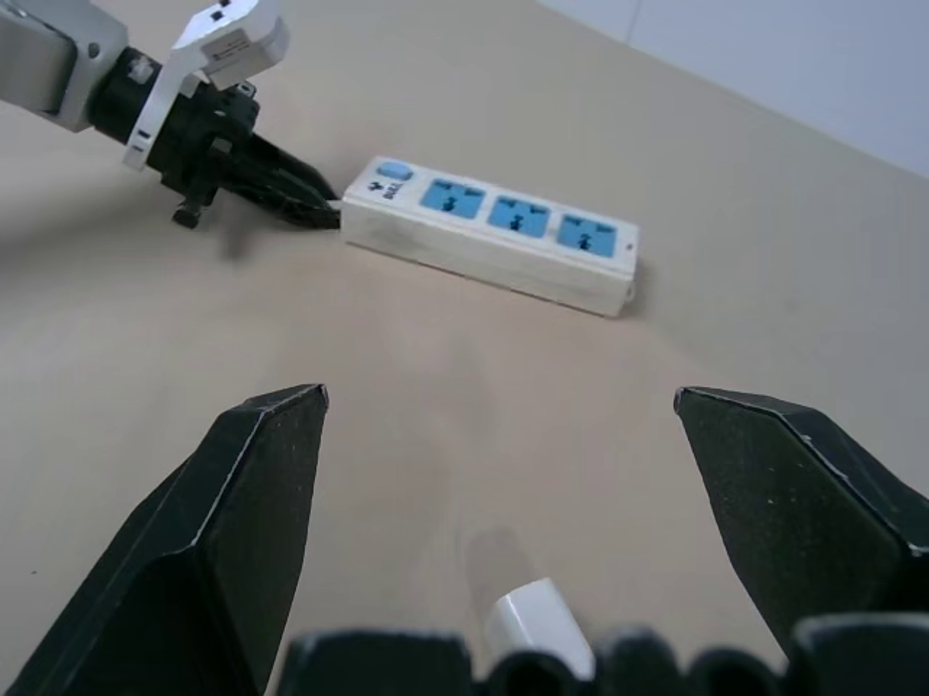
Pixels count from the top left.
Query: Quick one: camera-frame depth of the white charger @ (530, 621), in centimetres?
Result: Estimated at 18.6 centimetres.
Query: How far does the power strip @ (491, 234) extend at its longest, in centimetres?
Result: It's about 17.7 centimetres long.
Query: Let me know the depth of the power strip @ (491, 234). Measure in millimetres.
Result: Maybe 334 millimetres.
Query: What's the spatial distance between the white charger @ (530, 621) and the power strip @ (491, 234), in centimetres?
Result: The distance is about 21.5 centimetres.
